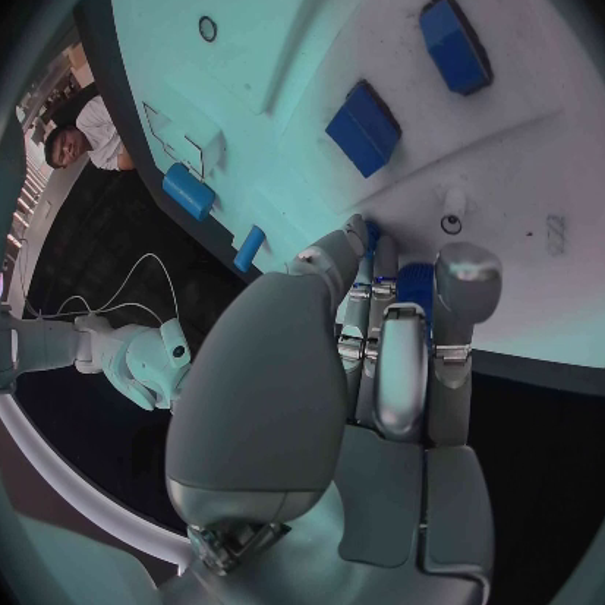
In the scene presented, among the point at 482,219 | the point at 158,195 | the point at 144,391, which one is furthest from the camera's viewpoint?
the point at 158,195

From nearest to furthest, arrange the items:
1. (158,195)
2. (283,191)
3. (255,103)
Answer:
(255,103)
(283,191)
(158,195)

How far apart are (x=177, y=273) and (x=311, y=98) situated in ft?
4.363

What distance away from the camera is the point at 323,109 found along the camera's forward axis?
0.221 feet

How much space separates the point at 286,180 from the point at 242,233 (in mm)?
132

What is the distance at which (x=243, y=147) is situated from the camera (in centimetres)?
12.4

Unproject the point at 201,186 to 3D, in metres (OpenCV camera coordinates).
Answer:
(-0.116, -0.105, 0.199)

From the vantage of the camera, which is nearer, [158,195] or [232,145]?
[232,145]

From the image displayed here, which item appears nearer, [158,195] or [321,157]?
[321,157]

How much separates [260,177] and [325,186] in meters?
0.066

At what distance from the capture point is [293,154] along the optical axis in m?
0.097

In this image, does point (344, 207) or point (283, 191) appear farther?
point (283, 191)

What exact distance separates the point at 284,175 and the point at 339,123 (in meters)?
0.078

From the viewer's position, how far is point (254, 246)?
0.186m

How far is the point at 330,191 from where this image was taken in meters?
0.103

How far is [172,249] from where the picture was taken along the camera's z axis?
42.73 inches

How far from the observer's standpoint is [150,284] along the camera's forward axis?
1015 mm

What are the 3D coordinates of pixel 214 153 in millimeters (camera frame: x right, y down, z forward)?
(-70, -94, 133)

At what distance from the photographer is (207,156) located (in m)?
0.128

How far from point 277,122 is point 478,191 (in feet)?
0.334

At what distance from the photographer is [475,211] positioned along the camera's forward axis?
0.063 metres

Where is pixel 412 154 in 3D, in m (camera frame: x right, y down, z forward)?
(0.041, -0.045, 0.061)

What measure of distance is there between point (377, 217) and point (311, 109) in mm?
59
